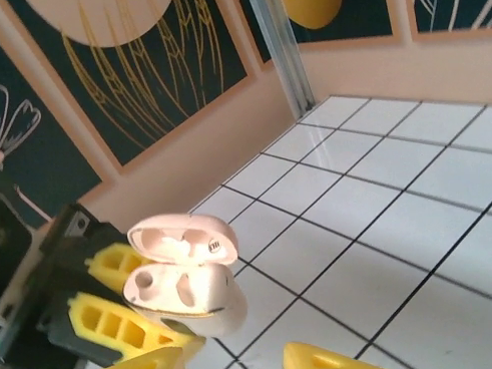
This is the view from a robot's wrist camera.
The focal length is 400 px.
Query: Work out how far the gripper fingertips are from the charging case located at (188, 291). [cm]
Result: 7.1 centimetres
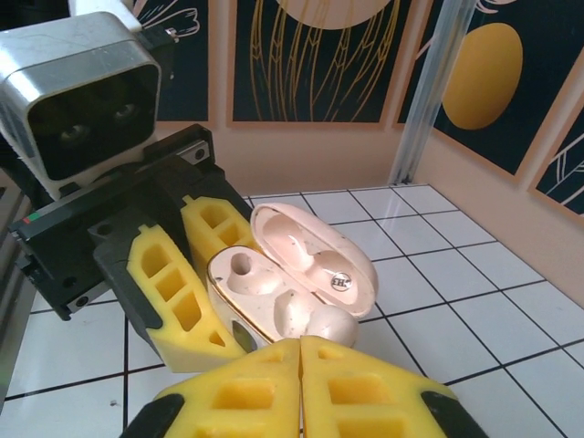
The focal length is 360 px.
Query: Work out how far the gripper fingertips are from the earbud located at (331, 323). [cm]
Result: 1.6 centimetres
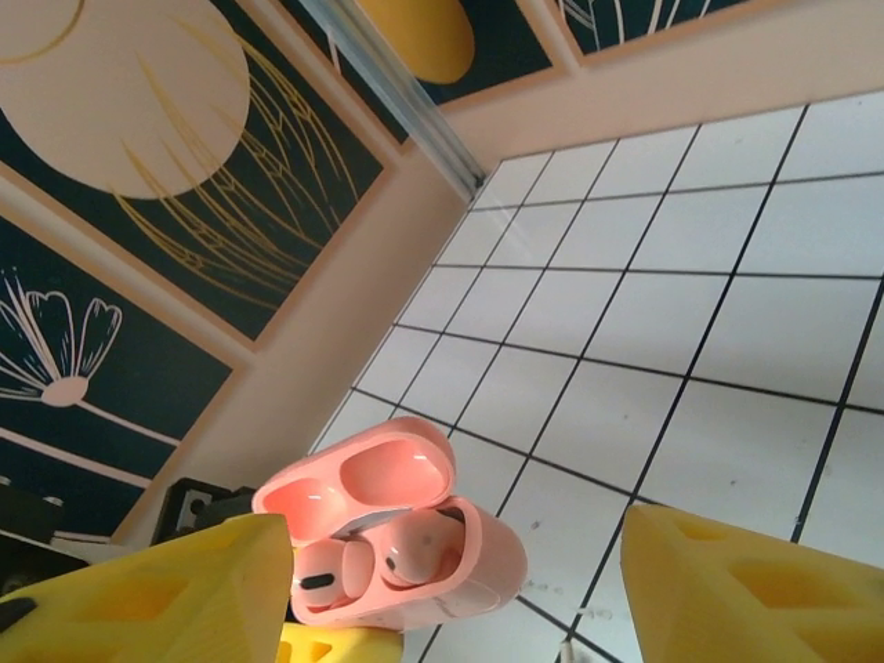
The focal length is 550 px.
Query: Work out how far the gripper fingertips are from the pink earbud located at (421, 542). [cm]
Result: 2.7 centimetres
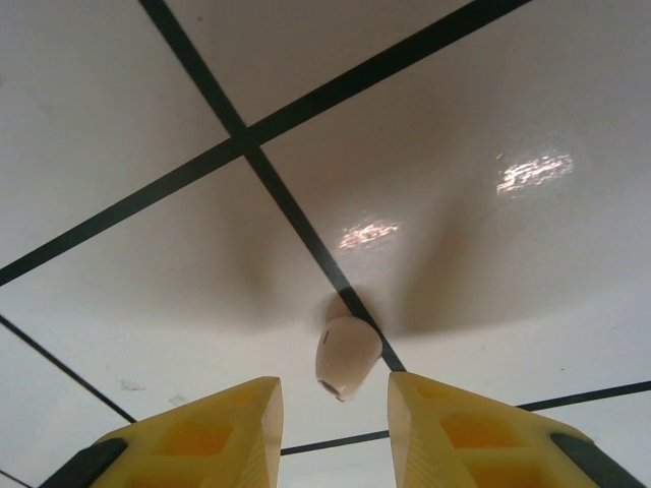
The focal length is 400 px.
Query: Work out how far the gripper fingertips are from the earbud located at (349, 350). [cm]
Result: 1.1 centimetres
